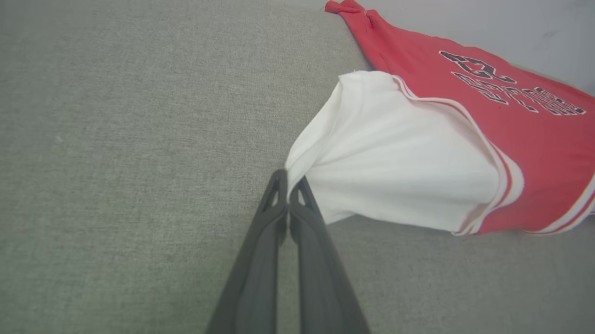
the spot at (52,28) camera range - 19.3 cm
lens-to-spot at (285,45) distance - 24.2 cm
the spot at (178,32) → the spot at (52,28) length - 11.3 cm
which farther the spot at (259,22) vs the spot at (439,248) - the spot at (259,22)
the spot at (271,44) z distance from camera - 23.7 cm
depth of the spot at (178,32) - 21.7 cm
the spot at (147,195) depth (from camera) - 13.7 cm
